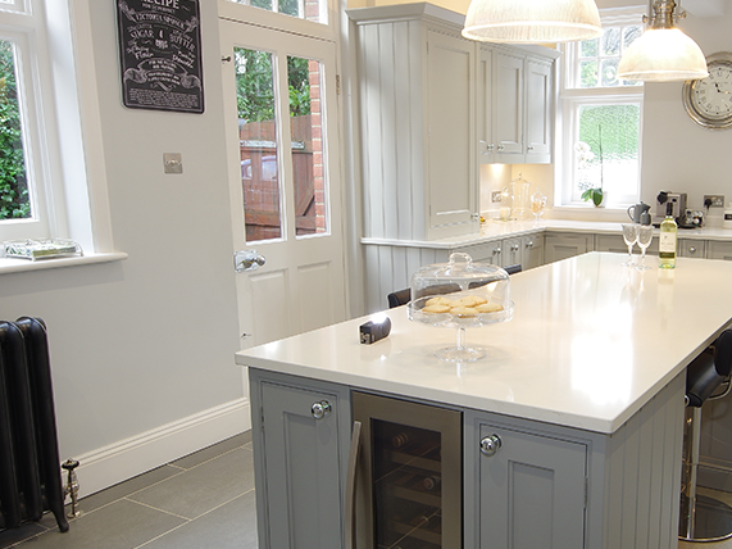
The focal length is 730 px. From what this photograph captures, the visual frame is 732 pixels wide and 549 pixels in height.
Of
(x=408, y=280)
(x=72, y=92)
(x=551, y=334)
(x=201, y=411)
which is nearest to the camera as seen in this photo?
(x=551, y=334)

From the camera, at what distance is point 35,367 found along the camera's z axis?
284cm

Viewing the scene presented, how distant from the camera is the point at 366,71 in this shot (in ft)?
14.3

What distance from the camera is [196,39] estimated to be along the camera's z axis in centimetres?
334

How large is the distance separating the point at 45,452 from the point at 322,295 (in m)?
1.84

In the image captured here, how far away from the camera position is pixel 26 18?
9.97 ft

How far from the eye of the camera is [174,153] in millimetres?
3343

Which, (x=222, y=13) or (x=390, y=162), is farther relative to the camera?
(x=390, y=162)

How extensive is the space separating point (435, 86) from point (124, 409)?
7.74 feet

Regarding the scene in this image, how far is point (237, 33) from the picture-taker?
374 cm

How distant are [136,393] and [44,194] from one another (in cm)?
88

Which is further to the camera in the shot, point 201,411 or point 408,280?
point 408,280

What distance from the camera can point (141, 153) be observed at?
10.6ft

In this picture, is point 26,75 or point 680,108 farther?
point 680,108

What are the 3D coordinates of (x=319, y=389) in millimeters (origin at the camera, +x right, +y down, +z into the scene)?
(-101, 276, 1820)

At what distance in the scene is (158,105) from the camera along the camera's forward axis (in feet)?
10.6

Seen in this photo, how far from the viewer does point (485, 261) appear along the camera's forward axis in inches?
182

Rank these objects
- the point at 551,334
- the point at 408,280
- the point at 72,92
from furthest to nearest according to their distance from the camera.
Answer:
1. the point at 408,280
2. the point at 72,92
3. the point at 551,334

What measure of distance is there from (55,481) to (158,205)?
1141 mm

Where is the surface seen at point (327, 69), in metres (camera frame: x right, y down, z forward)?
(-0.19, -1.15, 4.24)

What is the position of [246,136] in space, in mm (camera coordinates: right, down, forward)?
(-573, -694, 3881)

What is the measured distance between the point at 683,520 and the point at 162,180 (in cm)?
250

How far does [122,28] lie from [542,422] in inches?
96.1
